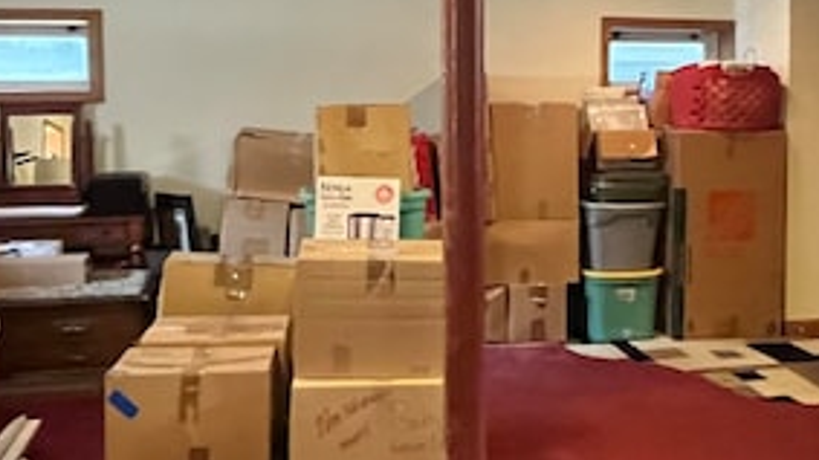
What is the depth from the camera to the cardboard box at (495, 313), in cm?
534.0
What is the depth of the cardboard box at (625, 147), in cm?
544.9
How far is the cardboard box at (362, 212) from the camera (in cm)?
310.4
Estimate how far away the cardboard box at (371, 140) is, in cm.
316.6
